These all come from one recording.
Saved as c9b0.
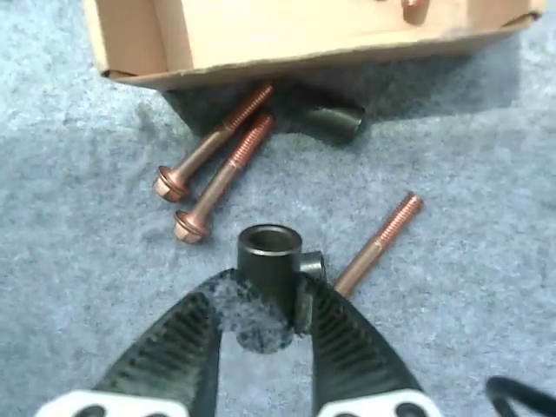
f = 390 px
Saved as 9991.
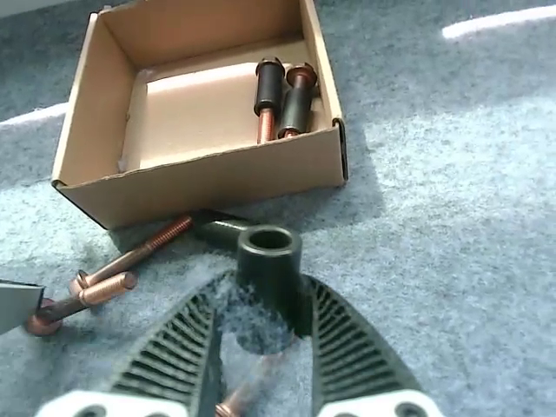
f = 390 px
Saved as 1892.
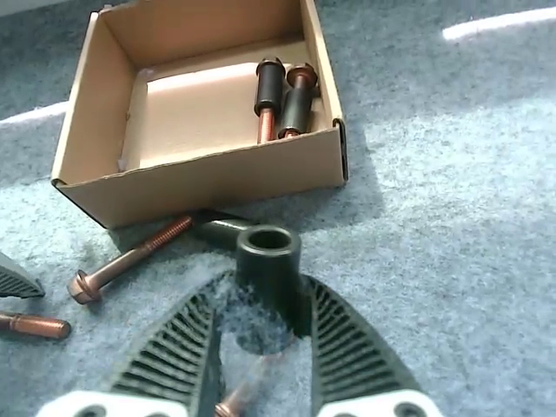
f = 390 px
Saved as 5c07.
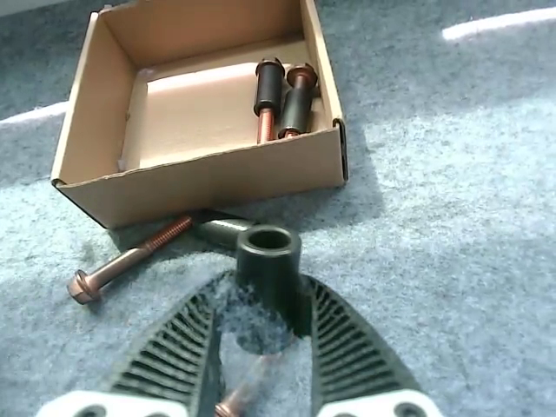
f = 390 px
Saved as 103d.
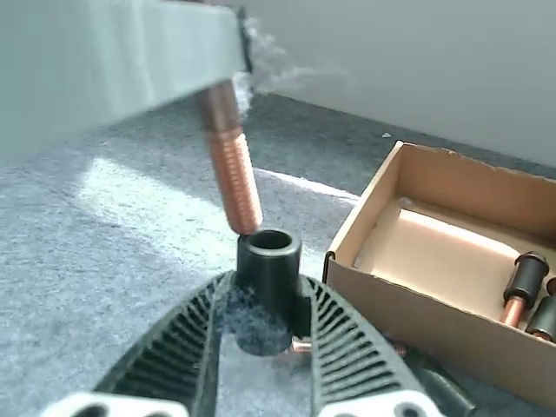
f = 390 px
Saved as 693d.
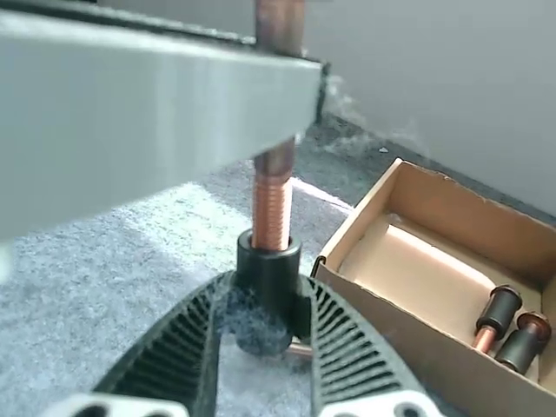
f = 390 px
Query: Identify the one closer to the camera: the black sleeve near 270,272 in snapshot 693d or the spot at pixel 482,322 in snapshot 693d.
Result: black sleeve near 270,272 in snapshot 693d
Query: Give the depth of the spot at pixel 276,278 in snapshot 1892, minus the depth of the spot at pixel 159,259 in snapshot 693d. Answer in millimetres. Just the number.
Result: -160
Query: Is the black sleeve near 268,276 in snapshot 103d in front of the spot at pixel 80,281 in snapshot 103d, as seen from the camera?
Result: yes
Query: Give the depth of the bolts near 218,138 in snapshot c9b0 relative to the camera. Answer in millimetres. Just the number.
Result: 184
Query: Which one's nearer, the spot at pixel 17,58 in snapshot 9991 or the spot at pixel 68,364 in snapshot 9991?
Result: spot at pixel 68,364 in snapshot 9991
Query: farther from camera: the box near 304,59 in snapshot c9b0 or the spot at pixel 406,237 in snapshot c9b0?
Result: spot at pixel 406,237 in snapshot c9b0
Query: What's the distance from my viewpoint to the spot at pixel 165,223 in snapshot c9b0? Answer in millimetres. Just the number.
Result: 206
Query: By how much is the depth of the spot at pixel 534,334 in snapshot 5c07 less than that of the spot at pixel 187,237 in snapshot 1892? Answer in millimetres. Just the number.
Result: 57
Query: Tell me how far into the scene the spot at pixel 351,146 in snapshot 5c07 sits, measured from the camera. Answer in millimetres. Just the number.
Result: 244
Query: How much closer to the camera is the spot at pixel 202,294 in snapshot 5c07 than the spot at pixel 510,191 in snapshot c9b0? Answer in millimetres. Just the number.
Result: 77
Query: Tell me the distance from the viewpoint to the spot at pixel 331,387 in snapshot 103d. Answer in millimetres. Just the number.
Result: 81
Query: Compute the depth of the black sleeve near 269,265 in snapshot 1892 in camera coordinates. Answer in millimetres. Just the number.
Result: 102
